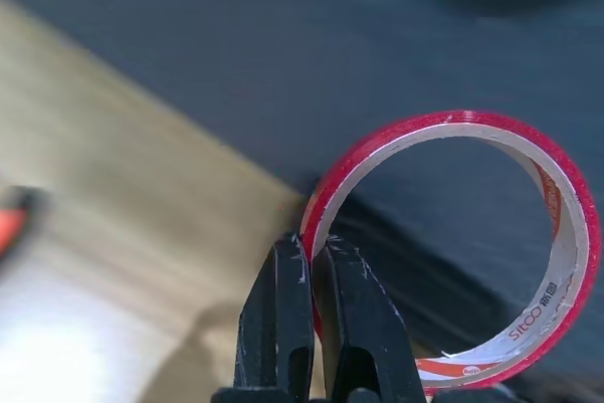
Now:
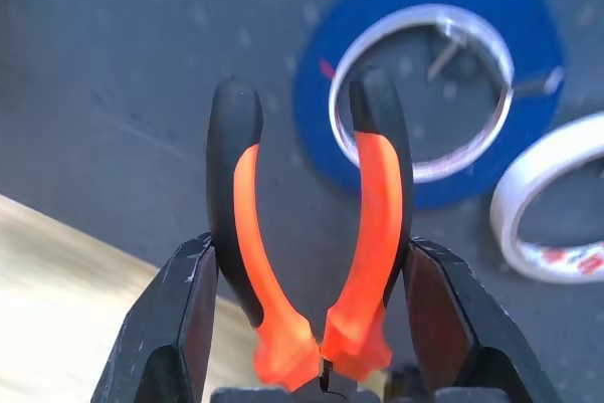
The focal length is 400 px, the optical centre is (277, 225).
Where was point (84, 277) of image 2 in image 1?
out of view
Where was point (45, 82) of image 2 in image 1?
out of view
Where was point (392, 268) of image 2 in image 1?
moved
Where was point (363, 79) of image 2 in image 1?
moved
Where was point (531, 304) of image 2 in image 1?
[466, 63]
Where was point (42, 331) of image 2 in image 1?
out of view
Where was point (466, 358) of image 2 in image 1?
on the gripper
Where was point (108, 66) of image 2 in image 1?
out of view
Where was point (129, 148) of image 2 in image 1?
out of view
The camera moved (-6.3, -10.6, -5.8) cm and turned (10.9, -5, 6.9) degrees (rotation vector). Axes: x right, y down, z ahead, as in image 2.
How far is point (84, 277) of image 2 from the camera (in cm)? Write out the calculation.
Match in image 1: out of view, so can't triangulate
Depth by eye ~ 31.0 cm
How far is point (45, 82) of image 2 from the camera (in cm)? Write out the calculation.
Match in image 1: out of view, so can't triangulate
Depth by eye ~ 24.2 cm
